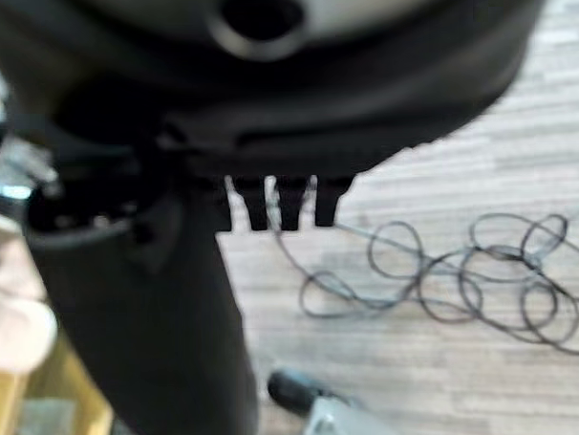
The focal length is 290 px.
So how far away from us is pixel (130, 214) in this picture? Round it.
7 centimetres
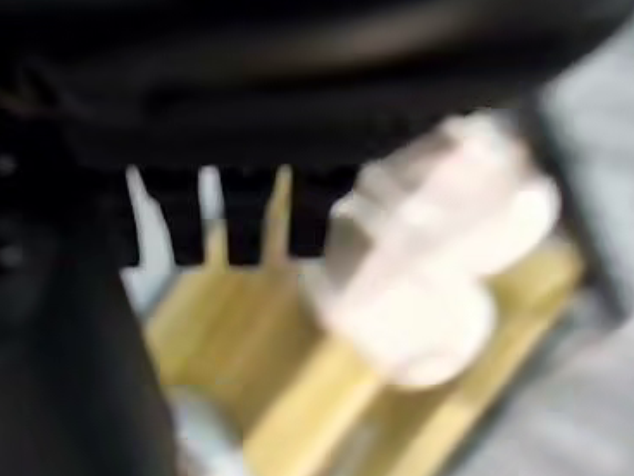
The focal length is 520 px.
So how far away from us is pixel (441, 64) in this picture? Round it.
6 centimetres
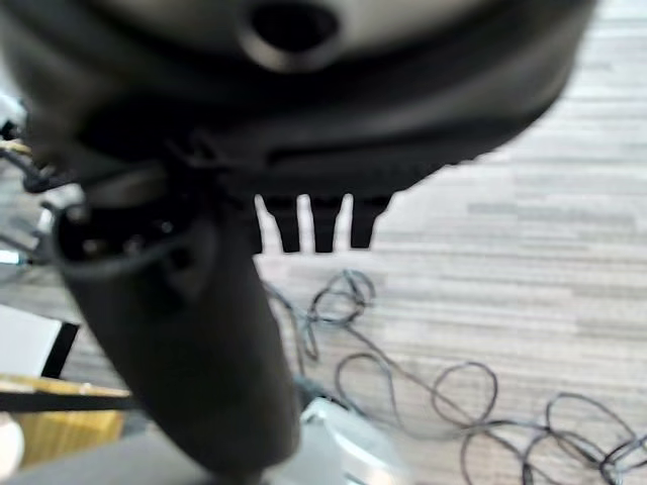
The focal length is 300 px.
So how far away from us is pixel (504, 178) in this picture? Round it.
64 centimetres
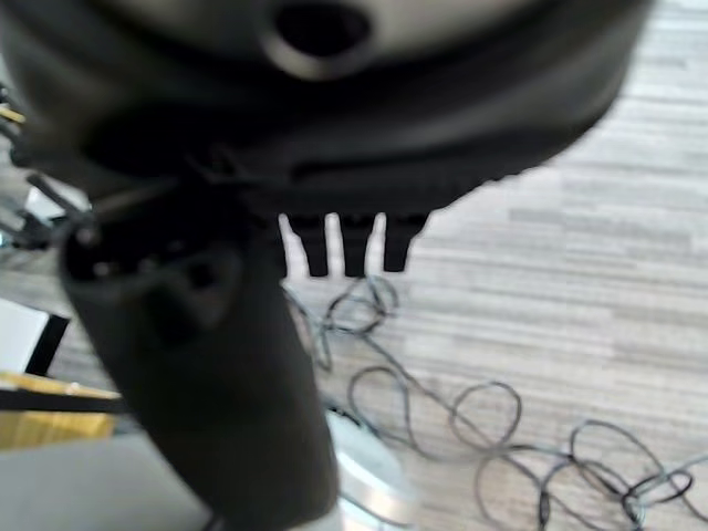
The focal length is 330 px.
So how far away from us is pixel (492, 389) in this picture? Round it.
52 centimetres
